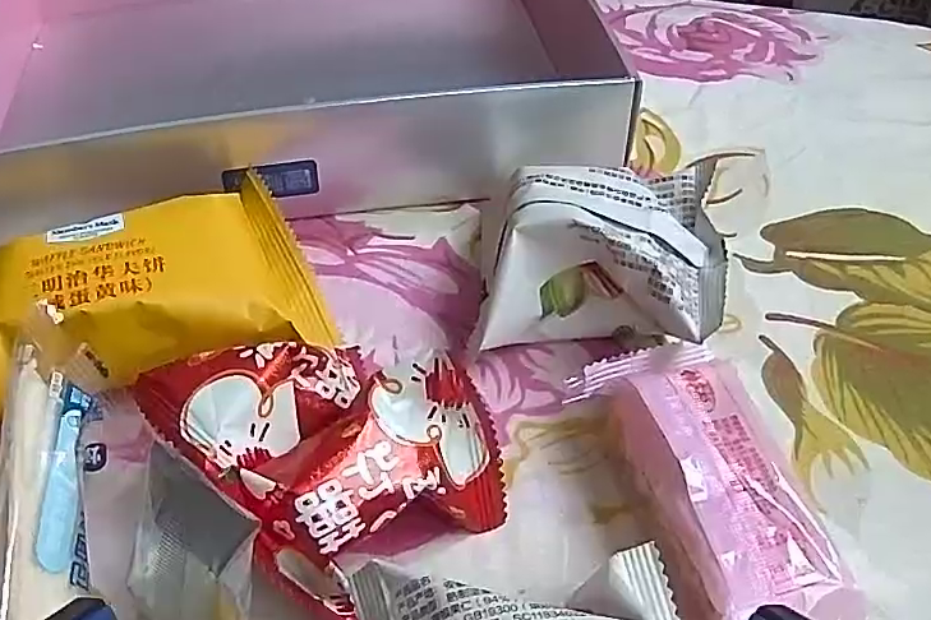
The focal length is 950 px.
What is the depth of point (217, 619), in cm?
19.4
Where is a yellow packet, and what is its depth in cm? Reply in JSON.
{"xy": [171, 280], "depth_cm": 25.5}
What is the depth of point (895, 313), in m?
0.295
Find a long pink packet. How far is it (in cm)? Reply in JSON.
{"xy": [740, 532], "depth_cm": 21.3}
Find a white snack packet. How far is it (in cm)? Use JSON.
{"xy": [590, 250], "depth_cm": 26.9}
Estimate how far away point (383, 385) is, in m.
0.228
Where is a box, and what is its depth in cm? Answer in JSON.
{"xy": [356, 49], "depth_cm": 39.7}
